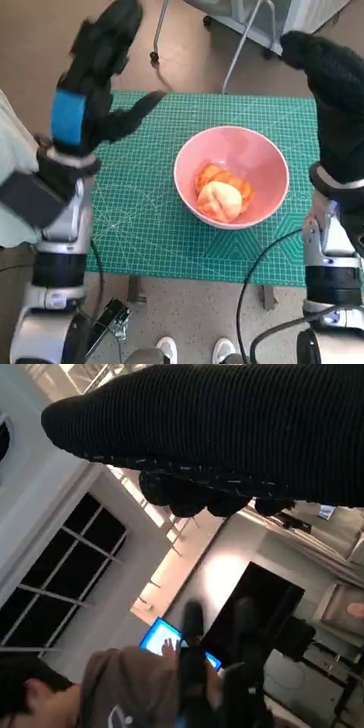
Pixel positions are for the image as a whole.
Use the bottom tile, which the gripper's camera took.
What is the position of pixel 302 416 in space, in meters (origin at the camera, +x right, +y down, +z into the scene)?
(0.023, -0.025, 0.057)

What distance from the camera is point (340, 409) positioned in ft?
0.180

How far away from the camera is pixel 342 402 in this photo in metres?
0.054

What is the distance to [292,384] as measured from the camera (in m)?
0.058

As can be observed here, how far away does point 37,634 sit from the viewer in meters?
1.314

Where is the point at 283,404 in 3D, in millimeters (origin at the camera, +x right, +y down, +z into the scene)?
(20, -27, 59)

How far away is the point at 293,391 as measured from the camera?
5.8 centimetres

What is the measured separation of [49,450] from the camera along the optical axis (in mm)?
1021

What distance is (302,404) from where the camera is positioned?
0.187 feet

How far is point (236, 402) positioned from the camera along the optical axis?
6.2cm
